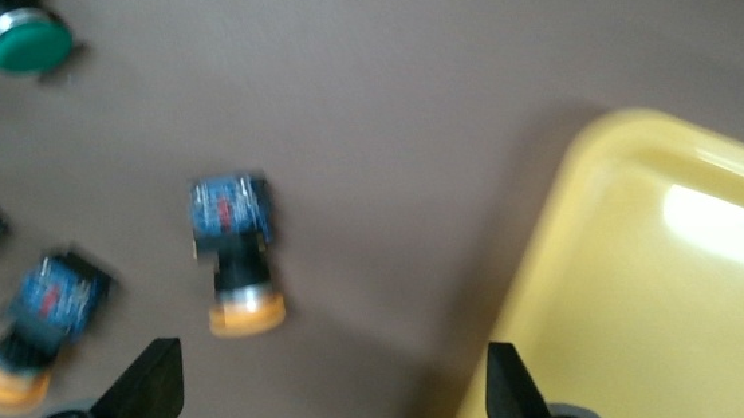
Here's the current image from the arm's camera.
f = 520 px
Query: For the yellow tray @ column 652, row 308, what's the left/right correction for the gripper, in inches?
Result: 6.4 in right to line up with the yellow tray @ column 652, row 308.
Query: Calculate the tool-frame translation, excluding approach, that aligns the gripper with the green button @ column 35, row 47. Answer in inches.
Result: Aligning the claw with the green button @ column 35, row 47 in gripper coordinates takes 6.3 in left and 4.2 in up.
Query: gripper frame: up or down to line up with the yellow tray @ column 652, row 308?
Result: In the gripper's frame, pointing straight at the yellow tray @ column 652, row 308 requires the gripper to move down.
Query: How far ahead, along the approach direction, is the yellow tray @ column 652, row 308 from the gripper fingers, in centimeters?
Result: 10.8 cm.
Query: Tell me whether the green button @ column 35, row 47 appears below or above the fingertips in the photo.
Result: The green button @ column 35, row 47 appears above the fingertips in the photo.
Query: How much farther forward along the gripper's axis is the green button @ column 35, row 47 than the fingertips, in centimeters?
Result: 11.2 cm or so.
